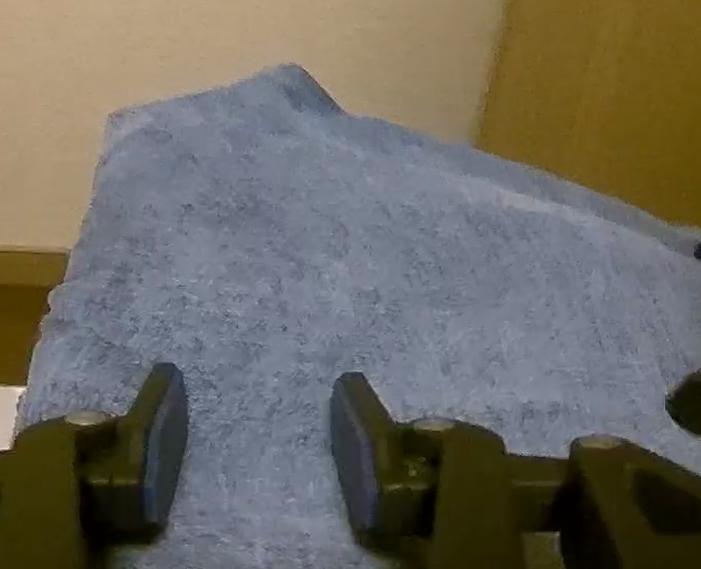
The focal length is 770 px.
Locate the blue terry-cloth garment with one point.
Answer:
(332,260)

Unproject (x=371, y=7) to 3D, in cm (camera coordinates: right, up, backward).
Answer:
(3.7, 41.4, -109.7)

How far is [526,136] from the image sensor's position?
98.4 centimetres

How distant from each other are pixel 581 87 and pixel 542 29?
10.4 cm

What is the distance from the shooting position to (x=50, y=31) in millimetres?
1001

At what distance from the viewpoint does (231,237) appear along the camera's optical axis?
190 mm

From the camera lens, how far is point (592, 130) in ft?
3.280

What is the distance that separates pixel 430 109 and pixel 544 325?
1083 mm

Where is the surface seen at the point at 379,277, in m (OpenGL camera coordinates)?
(0.007, 0.002, -0.192)

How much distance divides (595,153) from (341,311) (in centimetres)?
93.4

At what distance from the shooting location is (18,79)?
1.031m

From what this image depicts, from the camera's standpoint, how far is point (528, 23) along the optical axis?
2.981 ft

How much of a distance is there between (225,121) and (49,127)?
3.193 ft

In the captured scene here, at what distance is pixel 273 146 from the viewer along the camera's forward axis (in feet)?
0.735

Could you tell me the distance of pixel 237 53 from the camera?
1095 mm
